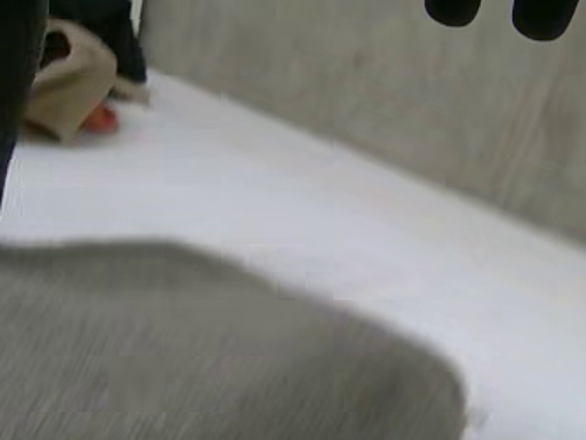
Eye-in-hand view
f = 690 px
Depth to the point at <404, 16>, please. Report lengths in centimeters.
74.2

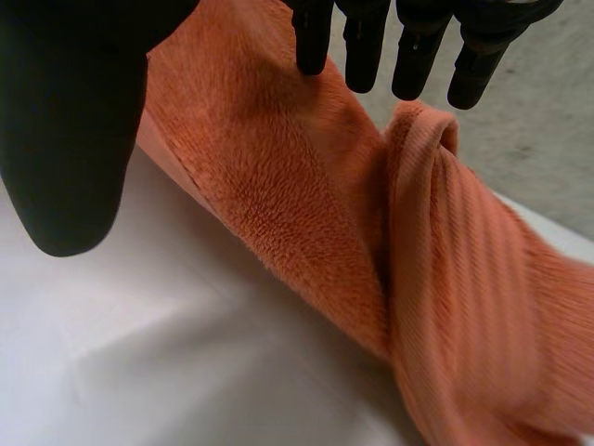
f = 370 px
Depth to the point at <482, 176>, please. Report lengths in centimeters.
59.8

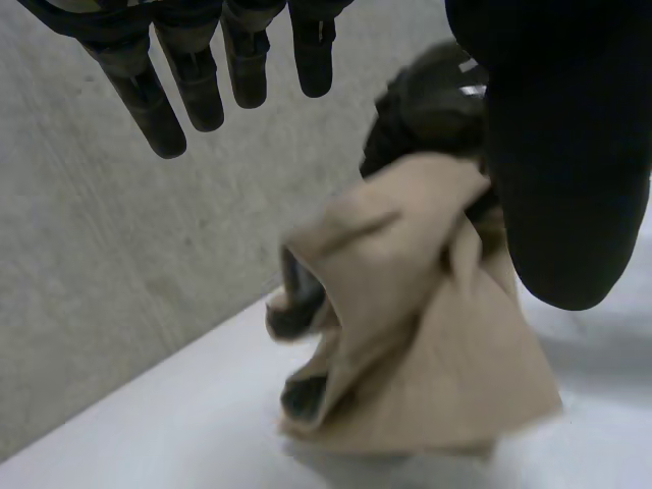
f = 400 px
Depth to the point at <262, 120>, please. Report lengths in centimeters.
73.1

